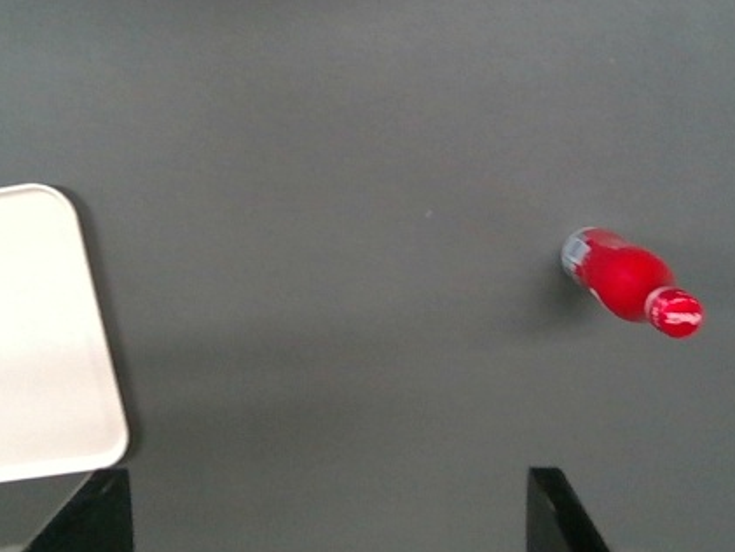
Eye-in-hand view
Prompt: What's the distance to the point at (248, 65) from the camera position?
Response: The camera is 55.4cm from the point at (248, 65).

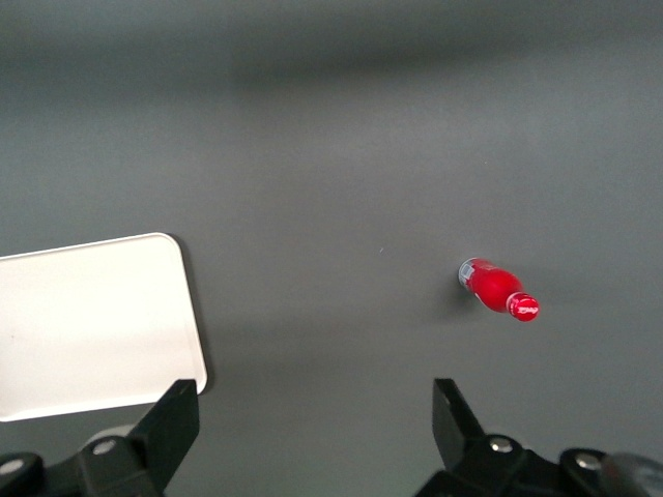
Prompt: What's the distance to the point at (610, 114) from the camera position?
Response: The camera is 56.9cm from the point at (610, 114).

